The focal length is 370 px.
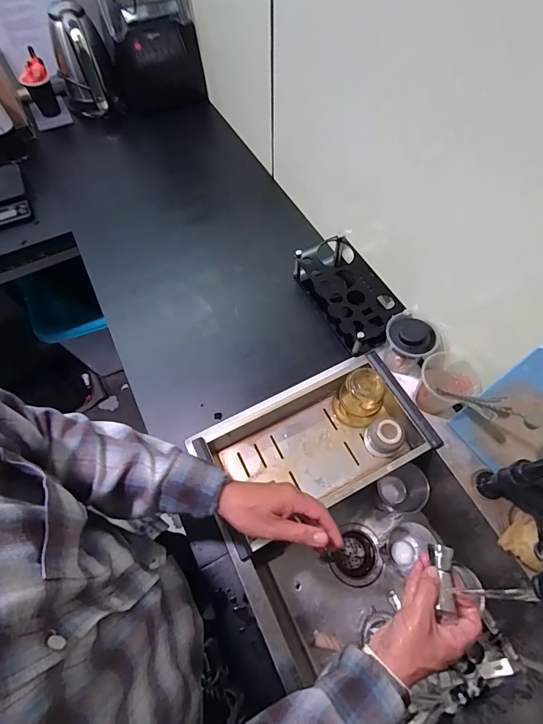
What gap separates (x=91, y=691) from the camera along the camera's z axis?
0.256 meters

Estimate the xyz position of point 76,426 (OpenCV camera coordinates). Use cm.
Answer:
(-23.4, 7.7, 45.0)

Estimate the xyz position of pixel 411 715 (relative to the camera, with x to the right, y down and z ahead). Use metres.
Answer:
(0.233, 0.588, 0.635)

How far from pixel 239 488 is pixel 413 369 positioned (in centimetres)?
42.6

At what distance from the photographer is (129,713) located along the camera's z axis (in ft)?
0.933

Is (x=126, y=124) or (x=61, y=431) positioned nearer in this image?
(x=61, y=431)

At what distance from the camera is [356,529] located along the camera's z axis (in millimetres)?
782

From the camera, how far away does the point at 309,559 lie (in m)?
0.755

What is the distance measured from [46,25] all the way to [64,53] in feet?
0.208

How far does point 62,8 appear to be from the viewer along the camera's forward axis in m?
0.943

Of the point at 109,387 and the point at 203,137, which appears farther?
the point at 109,387

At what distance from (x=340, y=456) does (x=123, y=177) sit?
3.027ft

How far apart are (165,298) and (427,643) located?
72.5 centimetres

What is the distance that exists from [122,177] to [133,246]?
0.884 feet

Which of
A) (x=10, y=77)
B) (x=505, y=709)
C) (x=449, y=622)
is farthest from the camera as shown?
(x=10, y=77)

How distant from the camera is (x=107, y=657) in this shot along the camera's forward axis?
29.2 centimetres

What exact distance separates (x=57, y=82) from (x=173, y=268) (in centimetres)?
76.1

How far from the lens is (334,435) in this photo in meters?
0.708

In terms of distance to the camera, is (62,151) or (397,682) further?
(62,151)

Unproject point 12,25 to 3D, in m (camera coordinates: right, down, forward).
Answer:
(-0.719, -0.931, 1.010)

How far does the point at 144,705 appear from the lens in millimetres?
306

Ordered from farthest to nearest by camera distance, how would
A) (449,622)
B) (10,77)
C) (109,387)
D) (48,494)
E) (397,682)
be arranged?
(109,387)
(10,77)
(449,622)
(397,682)
(48,494)

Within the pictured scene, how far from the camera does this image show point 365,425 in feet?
2.343
